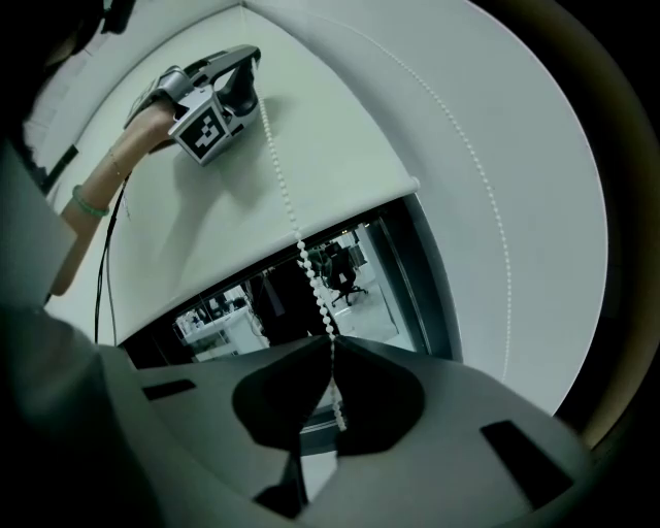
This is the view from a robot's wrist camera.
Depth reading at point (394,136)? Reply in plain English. The z-distance from the camera to point (394,136) is 8.5 inches.
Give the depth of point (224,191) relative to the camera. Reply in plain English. The range from the camera to point (224,191) is 9.8 inches.
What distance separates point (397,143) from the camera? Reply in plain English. The depth of point (397,143) is 8.7 inches.
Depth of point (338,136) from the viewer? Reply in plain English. The estimated depth of point (338,136) from the camera is 9.2 inches.
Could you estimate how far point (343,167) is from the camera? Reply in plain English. Point (343,167) has a depth from the camera of 9.1 inches.
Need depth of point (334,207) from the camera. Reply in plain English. The distance between the camera and point (334,207) comes out to 9.2 inches.
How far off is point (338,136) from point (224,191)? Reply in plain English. Taking depth into account, point (224,191) and point (338,136) are 9.3 inches apart.
